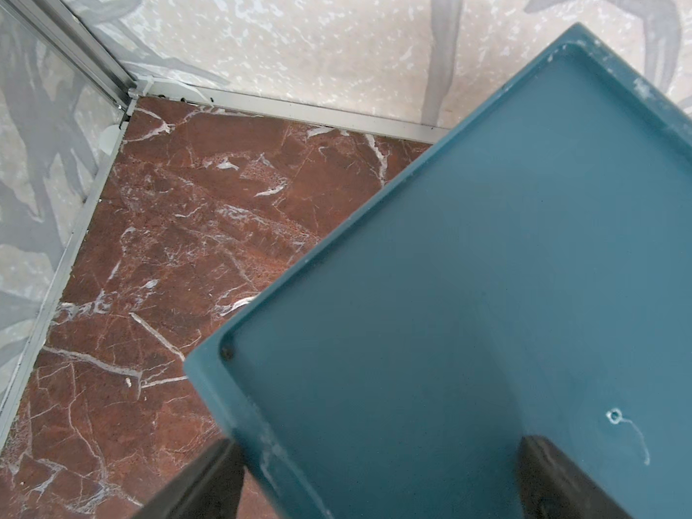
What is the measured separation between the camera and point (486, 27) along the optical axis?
10.66 inches

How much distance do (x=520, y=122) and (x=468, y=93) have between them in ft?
0.845

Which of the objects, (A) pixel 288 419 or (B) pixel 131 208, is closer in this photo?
(A) pixel 288 419

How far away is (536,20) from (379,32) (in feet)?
0.433

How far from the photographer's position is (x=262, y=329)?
0.101 metres

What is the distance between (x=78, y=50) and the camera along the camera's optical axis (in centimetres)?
38.8

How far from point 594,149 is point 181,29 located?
40.1 centimetres

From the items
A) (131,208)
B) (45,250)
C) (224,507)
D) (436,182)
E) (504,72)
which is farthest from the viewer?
(45,250)

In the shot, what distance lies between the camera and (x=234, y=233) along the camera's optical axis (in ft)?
1.201

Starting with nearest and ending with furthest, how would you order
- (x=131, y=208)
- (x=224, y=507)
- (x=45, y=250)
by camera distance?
(x=224, y=507) < (x=131, y=208) < (x=45, y=250)

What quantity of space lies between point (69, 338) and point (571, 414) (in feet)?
1.426

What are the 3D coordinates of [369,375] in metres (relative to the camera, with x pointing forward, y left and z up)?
(0.098, -0.008, -0.033)

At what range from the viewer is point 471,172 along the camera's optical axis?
0.371 feet

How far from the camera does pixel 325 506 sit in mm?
91

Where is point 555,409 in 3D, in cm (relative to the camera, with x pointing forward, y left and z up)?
(9.3, -6.4, -4.3)

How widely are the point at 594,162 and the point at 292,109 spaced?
0.355 meters

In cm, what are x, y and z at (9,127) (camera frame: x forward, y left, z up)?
(36.6, 33.2, 12.3)

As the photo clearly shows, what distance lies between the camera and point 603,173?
109mm

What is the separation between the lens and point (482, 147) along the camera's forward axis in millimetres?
115

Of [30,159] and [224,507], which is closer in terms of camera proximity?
[224,507]

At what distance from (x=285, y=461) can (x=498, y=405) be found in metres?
0.064

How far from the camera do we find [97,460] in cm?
32.5
